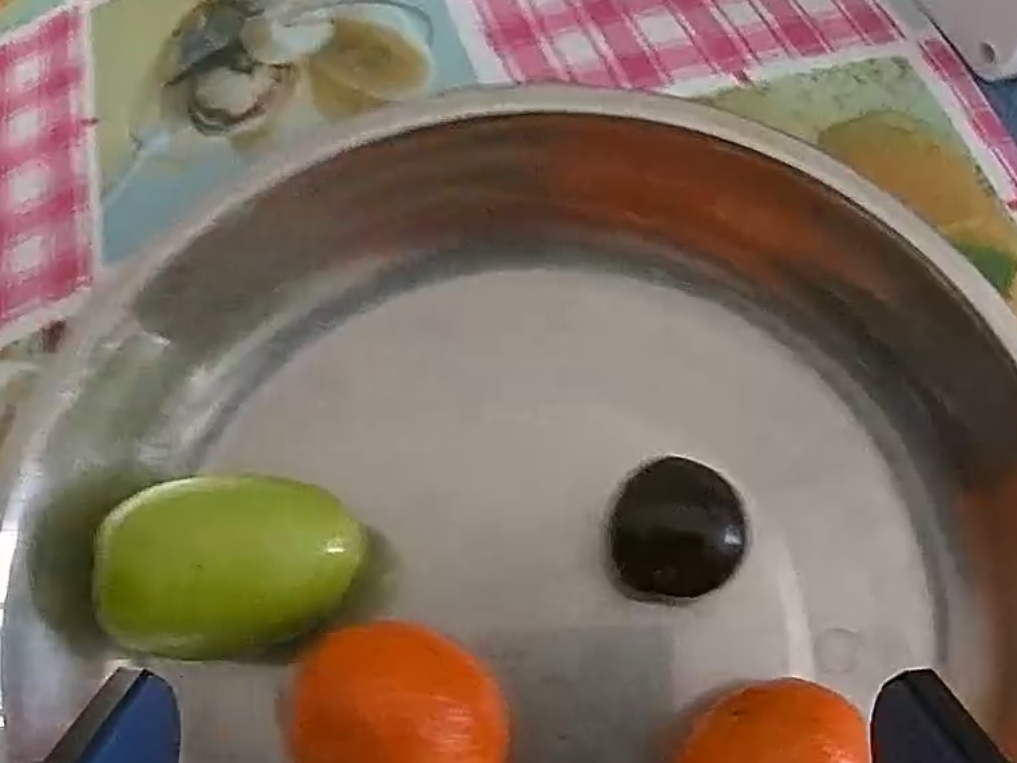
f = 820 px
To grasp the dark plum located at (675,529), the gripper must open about 1.1 in.
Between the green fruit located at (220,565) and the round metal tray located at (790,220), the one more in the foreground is the green fruit.
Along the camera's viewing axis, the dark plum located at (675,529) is 5.8 in out.
